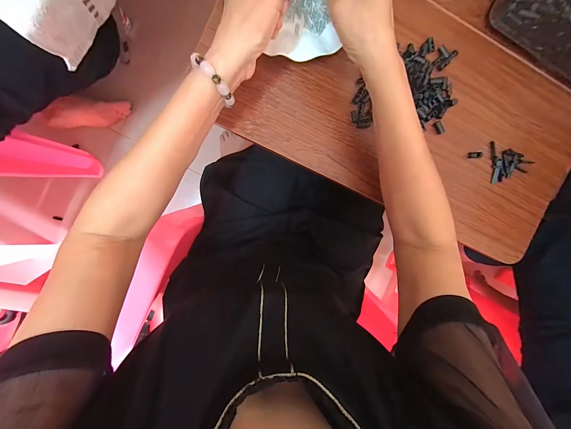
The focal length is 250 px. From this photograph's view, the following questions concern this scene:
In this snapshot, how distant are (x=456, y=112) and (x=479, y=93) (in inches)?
1.71

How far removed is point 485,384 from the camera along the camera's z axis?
0.592 ft

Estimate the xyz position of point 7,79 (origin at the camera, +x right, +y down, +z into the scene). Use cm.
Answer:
(-46.2, -22.4, 41.5)

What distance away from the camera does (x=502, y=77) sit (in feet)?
1.187

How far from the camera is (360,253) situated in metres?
0.484

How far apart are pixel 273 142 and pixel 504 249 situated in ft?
1.311

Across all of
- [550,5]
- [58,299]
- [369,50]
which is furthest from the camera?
[550,5]

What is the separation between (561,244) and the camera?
467mm

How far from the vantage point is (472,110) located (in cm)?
36.9

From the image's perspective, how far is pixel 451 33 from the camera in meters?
0.351

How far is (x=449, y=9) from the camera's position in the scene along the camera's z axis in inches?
13.79

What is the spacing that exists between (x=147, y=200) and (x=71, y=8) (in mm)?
335

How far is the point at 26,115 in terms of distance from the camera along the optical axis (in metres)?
0.463

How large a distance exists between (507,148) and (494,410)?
0.369 m

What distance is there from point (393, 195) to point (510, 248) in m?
0.253

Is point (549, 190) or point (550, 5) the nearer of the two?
point (550, 5)

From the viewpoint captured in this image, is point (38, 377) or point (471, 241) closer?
point (38, 377)

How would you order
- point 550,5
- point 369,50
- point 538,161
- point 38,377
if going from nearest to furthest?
point 38,377 < point 369,50 < point 550,5 < point 538,161

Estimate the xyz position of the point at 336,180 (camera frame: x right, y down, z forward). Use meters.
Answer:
(0.075, -0.051, 0.367)

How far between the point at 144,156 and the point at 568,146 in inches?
23.17

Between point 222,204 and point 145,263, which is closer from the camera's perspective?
point 145,263

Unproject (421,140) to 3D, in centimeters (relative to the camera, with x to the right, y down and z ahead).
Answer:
(14.6, -8.0, 26.9)

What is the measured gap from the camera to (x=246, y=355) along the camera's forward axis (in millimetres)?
205
